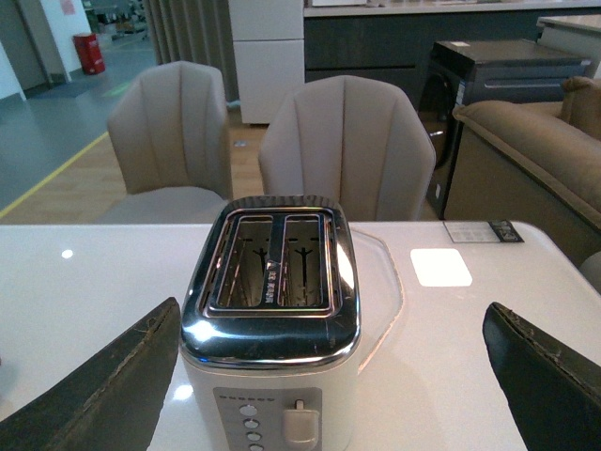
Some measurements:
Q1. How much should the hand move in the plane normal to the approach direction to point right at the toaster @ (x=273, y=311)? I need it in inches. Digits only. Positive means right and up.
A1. (-1.2, -5.5)

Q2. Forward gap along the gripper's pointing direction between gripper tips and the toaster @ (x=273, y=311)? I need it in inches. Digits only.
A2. 6.1

